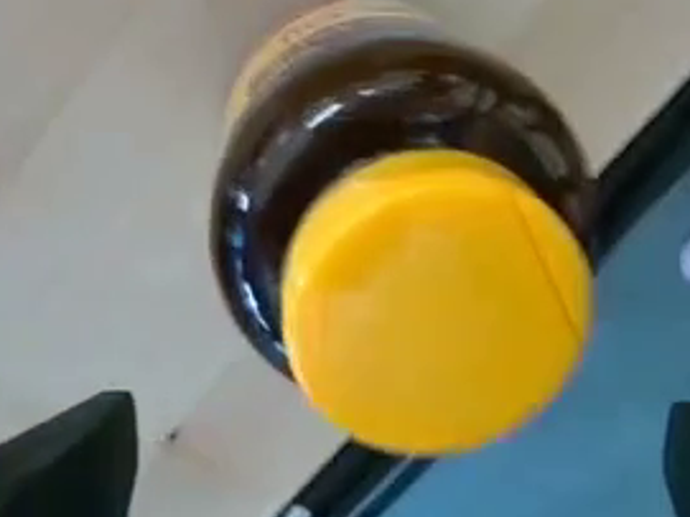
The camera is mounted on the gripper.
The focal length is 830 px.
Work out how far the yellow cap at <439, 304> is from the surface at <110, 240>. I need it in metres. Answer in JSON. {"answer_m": 0.160}
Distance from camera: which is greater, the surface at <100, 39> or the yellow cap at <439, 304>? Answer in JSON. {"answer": "surface at <100, 39>"}
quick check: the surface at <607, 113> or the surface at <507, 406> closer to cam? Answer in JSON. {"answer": "surface at <507, 406>"}
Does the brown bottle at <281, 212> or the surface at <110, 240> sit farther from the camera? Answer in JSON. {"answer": "surface at <110, 240>"}
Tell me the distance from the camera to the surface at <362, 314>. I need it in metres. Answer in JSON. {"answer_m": 0.121}
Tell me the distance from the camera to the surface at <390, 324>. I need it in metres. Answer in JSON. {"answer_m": 0.122}
